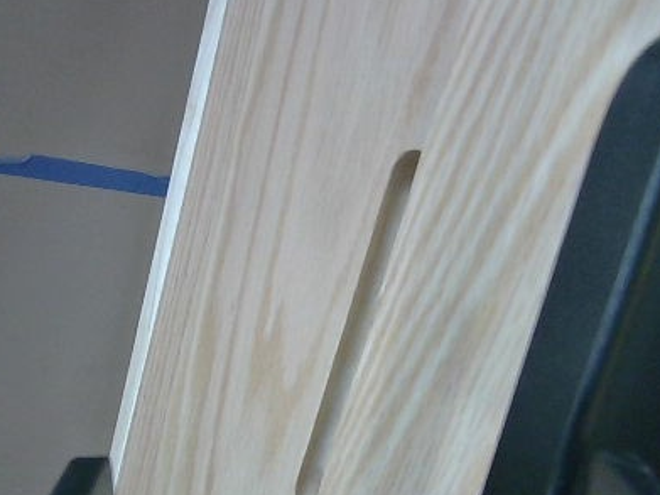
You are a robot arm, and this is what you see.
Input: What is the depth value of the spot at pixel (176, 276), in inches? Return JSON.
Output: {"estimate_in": 13.2}
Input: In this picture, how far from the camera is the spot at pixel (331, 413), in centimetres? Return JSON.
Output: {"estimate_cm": 24.2}
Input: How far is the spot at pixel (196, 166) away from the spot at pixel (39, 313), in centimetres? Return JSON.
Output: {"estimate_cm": 9.4}
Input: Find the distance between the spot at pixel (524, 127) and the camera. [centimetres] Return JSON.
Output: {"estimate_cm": 19.0}
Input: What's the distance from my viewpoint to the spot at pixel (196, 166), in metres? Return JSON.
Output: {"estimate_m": 0.329}
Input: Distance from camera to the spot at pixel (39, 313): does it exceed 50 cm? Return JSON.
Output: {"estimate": false}
